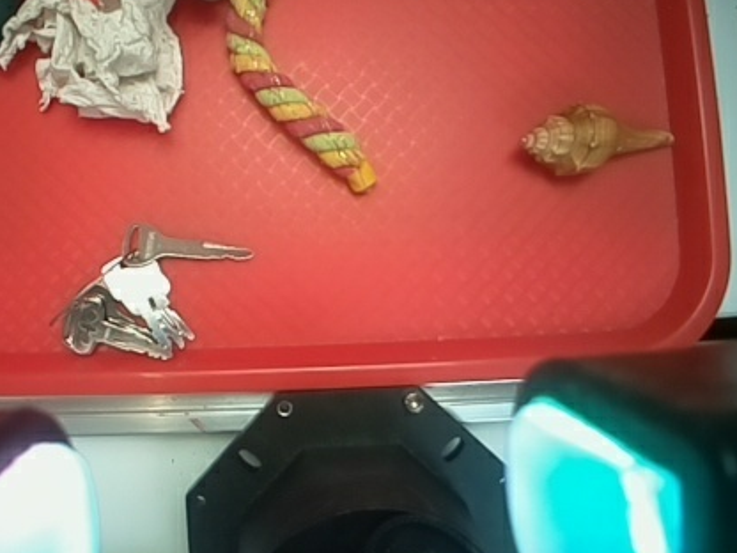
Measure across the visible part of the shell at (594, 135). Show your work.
True span: about 2.9 cm
Edges: (585, 106), (604, 163)
Span in pixels = sqrt((604 - 585)^2 + (163 - 106)^2) = 60 px
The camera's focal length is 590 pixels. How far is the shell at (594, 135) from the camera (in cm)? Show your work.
Distance from the camera = focal length * true span / span in pixels = 590 * 2.9 / 60 = 28.5 cm
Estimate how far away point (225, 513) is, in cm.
26.7
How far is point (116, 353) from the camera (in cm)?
29.3
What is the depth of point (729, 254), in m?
0.282
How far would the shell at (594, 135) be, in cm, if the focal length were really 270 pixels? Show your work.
Distance from the camera = focal length * true span / span in pixels = 270 * 2.9 / 60 = 13.1 cm
